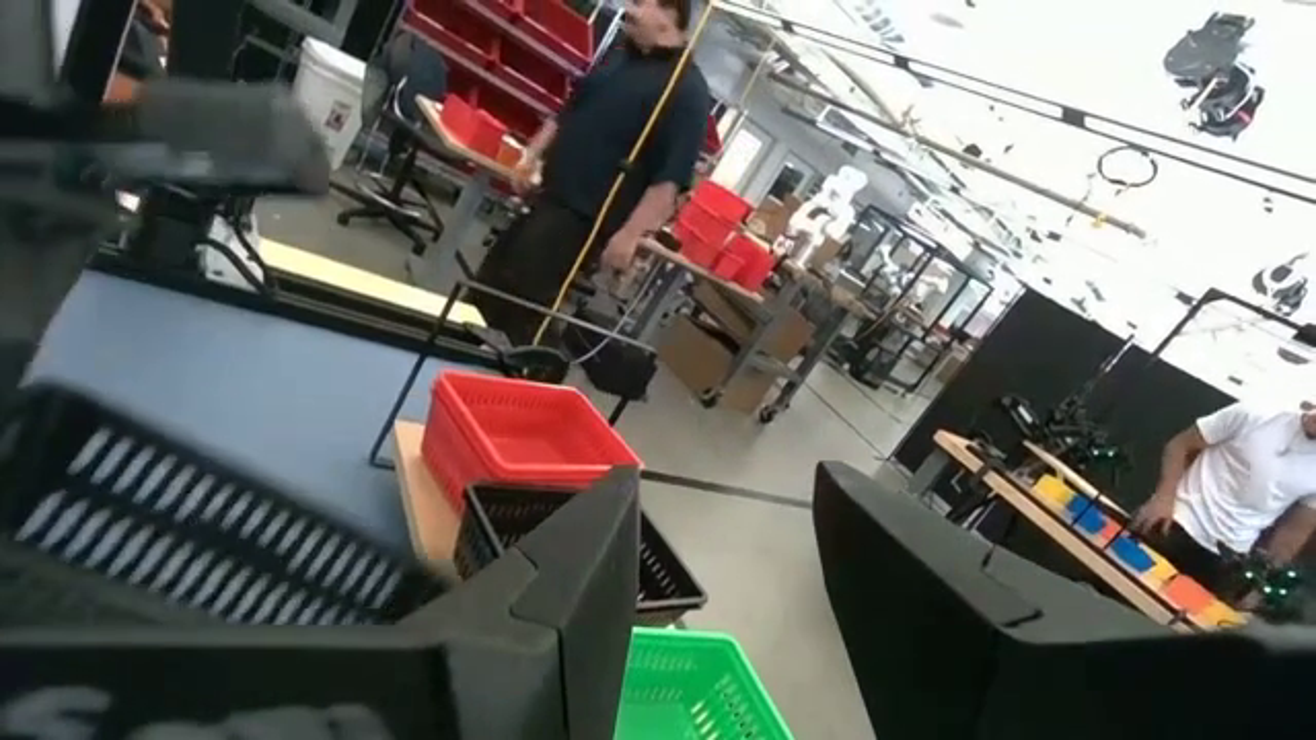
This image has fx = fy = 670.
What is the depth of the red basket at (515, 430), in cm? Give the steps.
True span ≈ 14.6 cm
Edge pixels: (423, 449), (596, 411)
Span in pixels = √((596 − 423)² + (449 − 411)²) = 177 px
Depth = focal length × true span / span in pixels = 670 × 14.6 / 177 = 55.3 cm
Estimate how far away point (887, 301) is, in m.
5.00
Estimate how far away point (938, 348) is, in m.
4.93
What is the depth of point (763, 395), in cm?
395.2
